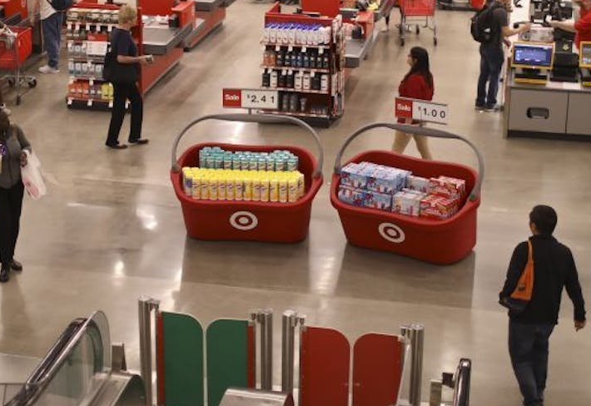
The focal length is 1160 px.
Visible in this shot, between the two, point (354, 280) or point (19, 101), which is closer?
point (354, 280)

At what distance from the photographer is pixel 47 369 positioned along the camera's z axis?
6.27m

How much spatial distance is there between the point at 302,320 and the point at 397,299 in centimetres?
233

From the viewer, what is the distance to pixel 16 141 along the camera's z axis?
8823 mm

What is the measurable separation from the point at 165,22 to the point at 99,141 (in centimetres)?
346

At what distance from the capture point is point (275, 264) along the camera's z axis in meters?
9.68

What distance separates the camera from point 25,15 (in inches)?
611

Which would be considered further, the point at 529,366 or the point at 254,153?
the point at 254,153

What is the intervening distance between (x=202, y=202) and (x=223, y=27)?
28.0 feet

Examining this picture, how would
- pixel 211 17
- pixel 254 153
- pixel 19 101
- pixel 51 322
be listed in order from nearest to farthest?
pixel 51 322, pixel 254 153, pixel 19 101, pixel 211 17

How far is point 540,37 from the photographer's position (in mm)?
13738

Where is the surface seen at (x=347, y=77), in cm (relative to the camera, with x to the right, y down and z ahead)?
(68, -165, 1524)

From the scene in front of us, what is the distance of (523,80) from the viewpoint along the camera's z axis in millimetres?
12885

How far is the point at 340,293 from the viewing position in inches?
361

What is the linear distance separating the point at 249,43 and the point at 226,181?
7383 millimetres

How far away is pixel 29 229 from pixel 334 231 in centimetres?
270

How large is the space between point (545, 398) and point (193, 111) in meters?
6.84

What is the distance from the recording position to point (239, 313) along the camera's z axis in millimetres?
8827

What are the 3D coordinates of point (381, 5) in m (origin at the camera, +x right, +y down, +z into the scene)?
(1.24, -2.83, 16.60)

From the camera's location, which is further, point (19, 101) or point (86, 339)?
point (19, 101)

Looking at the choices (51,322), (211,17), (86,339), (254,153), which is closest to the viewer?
(86,339)

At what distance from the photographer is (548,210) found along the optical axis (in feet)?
23.2

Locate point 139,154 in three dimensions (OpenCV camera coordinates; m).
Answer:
(-1.65, -0.51, 12.18)
